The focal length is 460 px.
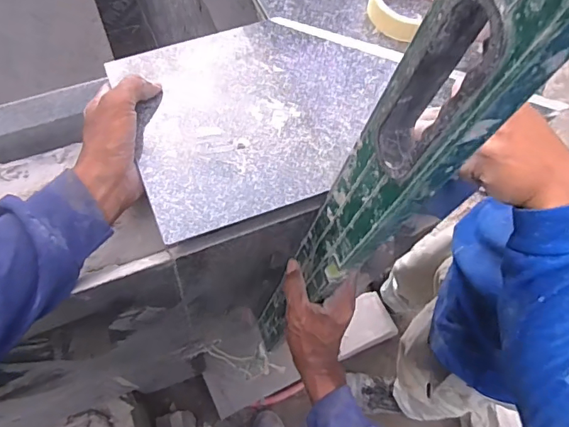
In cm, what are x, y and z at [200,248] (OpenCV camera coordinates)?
(-7.5, 3.0, 39.7)

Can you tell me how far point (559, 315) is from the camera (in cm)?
39.0

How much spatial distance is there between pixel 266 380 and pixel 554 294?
111.5 cm

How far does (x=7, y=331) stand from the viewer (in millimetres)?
326

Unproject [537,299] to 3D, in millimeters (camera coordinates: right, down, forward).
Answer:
(197, 67, 400)

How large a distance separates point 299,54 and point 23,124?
0.286 meters

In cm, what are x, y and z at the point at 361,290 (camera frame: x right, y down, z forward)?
(23.6, 24.5, 155.0)

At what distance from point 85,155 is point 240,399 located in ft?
3.743

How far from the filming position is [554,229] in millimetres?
380

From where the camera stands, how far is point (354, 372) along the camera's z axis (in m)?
1.477

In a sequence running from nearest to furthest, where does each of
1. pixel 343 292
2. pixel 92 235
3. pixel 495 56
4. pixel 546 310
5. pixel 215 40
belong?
pixel 495 56 < pixel 92 235 < pixel 546 310 < pixel 215 40 < pixel 343 292

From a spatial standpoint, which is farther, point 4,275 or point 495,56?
point 4,275

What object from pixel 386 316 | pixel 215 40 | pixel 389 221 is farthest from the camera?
pixel 386 316

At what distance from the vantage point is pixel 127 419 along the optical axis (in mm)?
1056

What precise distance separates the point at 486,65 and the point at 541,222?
22.5 cm

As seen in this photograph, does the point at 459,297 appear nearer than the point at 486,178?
No

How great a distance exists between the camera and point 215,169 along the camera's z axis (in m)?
0.392

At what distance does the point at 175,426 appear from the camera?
4.163 feet

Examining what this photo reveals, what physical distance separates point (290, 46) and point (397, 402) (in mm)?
1143

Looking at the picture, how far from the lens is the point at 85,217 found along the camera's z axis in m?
0.353

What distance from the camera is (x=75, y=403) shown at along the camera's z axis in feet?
3.373

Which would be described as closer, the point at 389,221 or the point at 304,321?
the point at 389,221

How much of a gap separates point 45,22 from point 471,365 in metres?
1.462
